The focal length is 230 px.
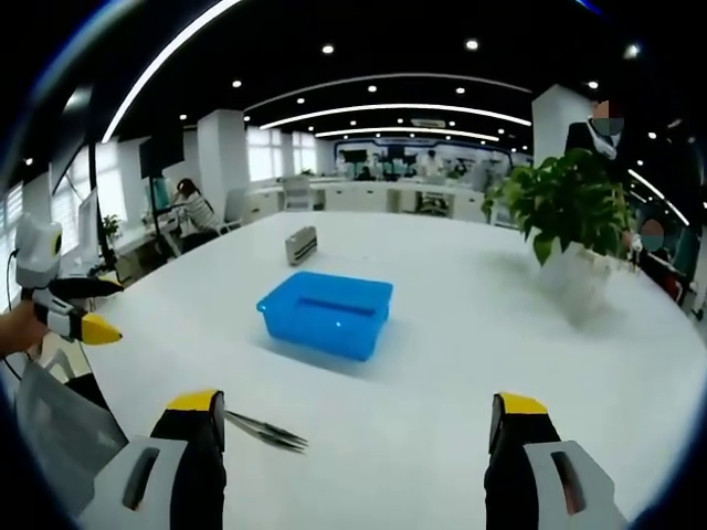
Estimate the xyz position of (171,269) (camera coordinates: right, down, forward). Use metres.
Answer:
(-0.588, -0.044, 0.579)

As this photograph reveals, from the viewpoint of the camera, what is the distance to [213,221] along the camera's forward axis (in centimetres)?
201.6

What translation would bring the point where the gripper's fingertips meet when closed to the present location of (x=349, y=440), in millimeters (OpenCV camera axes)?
(-10, 87, 62)

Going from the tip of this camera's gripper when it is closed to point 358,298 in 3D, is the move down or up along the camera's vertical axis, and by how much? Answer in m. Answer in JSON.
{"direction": "up", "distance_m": 0.038}

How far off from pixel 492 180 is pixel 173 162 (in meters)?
3.545

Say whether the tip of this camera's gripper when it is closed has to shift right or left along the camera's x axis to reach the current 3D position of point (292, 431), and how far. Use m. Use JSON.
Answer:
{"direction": "left", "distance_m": 0.068}

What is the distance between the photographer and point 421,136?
4610 mm

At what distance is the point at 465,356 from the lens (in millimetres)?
278

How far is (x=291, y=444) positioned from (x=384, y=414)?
10.0 cm

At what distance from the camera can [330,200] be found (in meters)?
2.765

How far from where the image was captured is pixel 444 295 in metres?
0.415

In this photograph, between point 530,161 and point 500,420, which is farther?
point 530,161

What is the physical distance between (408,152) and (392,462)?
18.947ft

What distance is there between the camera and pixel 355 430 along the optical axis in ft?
0.649

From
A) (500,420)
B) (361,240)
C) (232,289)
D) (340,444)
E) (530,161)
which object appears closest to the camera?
(500,420)

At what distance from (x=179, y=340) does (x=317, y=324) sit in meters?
0.257

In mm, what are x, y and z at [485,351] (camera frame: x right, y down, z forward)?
(179, 94, 279)

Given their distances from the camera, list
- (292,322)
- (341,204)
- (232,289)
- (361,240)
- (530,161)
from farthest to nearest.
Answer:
(530,161), (341,204), (361,240), (232,289), (292,322)

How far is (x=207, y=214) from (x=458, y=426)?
2533 millimetres

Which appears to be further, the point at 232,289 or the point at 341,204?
the point at 341,204

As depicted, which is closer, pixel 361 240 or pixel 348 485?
pixel 348 485

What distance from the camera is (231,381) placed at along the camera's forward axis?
0.804 ft

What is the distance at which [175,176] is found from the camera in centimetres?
305.4

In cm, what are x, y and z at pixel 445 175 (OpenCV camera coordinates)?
(193.6, -234.9, 441.4)

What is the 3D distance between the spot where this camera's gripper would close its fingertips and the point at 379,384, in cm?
13.7

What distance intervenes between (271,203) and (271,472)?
3.446 metres

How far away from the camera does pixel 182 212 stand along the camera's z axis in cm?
182.3
